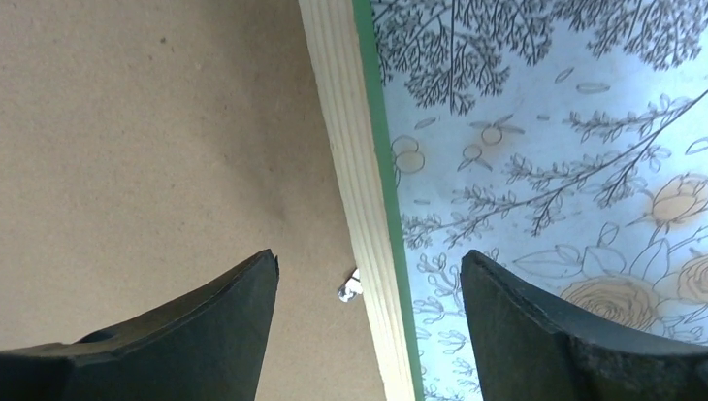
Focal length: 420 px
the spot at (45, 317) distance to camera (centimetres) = 26.0
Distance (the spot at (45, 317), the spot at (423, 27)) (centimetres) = 27.7
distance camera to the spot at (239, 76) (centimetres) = 14.0
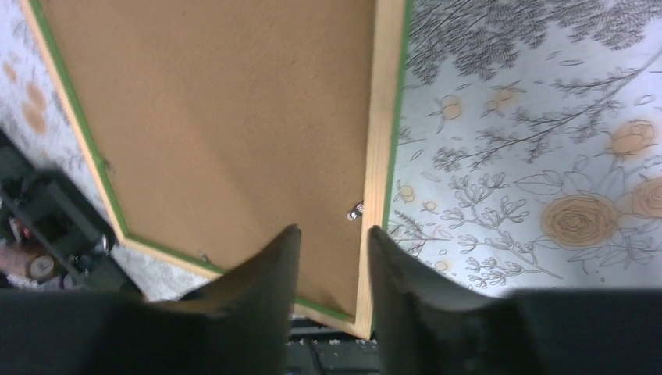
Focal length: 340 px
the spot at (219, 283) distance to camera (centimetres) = 8.4
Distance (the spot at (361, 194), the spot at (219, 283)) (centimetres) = 17.4
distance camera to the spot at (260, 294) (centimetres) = 7.7
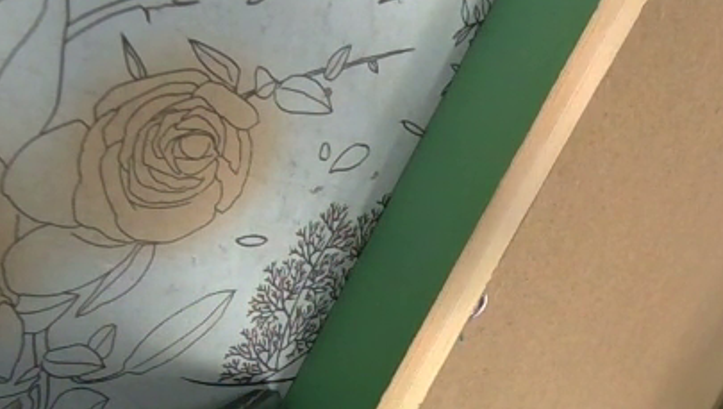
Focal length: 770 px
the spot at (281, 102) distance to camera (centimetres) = 12.2
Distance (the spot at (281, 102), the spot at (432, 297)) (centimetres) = 4.3
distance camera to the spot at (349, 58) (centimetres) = 12.7
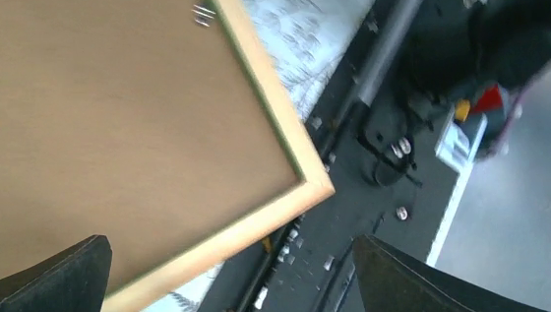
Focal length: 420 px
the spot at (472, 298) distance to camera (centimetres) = 8.8
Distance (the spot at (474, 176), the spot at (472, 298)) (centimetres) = 33.6
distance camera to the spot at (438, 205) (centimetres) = 36.8
